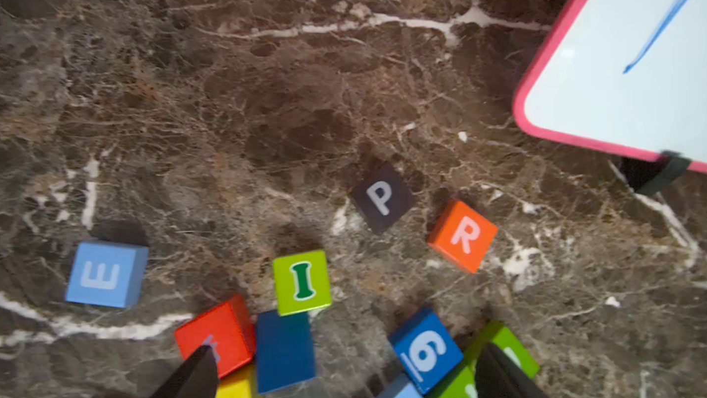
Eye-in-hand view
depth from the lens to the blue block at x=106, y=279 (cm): 17.7
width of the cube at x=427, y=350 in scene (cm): 2.9
